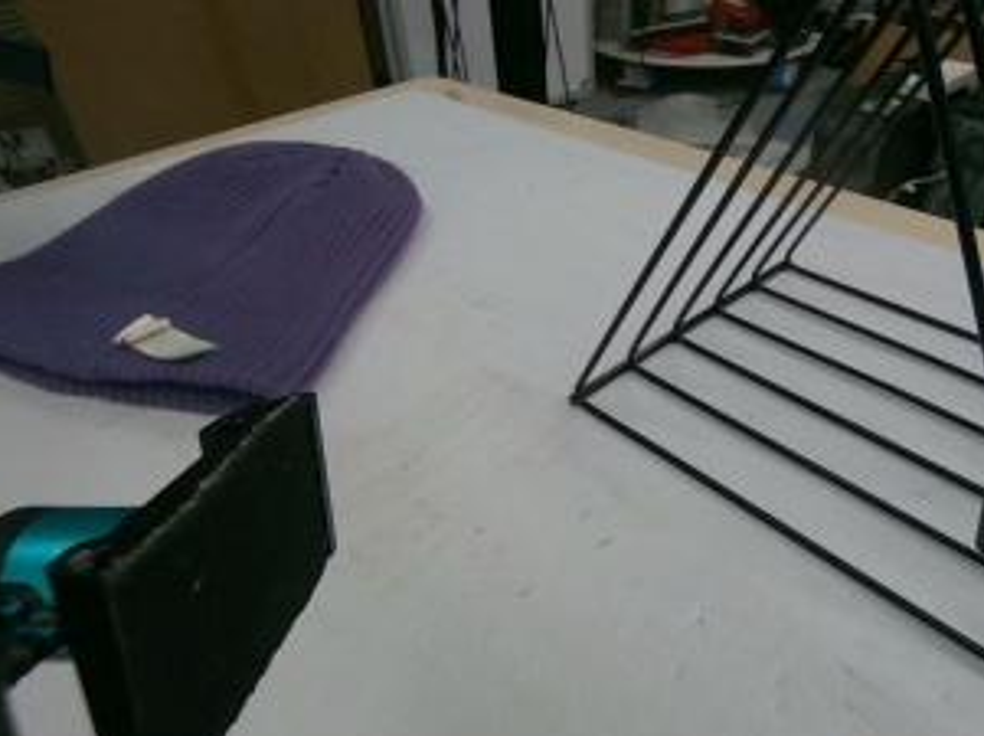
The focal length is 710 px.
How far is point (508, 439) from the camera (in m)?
0.28
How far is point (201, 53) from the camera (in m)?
1.73
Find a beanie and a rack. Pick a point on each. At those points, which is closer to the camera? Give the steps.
Beanie: at (197, 273), depth ≈ 38.7 cm
Rack: at (900, 394), depth ≈ 29.4 cm
Compare the depths: 29.4 < 38.7
Answer: rack
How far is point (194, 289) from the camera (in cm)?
37.1
